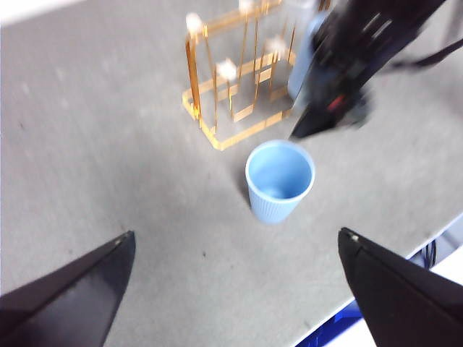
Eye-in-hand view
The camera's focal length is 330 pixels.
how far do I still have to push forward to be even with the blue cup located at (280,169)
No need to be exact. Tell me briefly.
318 mm more.
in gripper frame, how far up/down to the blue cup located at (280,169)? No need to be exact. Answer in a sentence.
Move the gripper 84 mm down.
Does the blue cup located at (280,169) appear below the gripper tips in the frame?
No.
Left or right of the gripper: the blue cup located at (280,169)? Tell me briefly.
Right.
